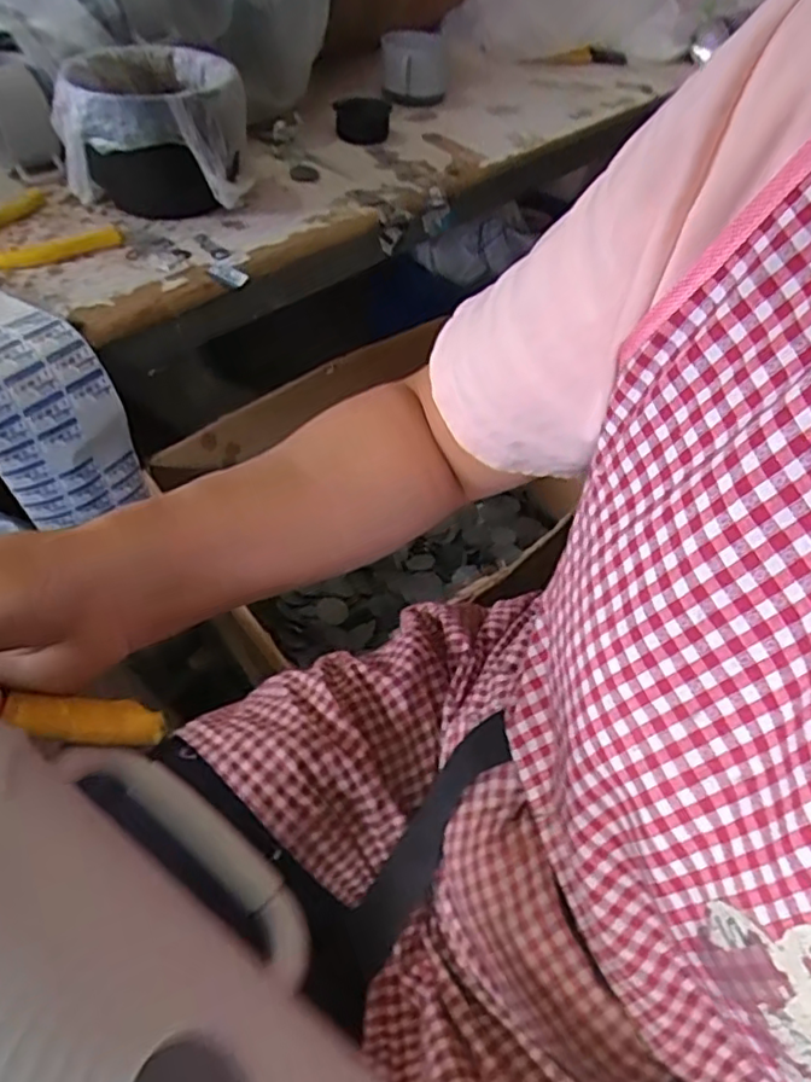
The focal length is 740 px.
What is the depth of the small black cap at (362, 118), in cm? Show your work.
Opposite edges: (333, 108), (391, 108)
True size ~ 6.9 cm
Size in the image = 391 - 333 = 58 px
Depth = focal length * true size / size in the image = 740 * 6.9 / 58 = 88.0 cm
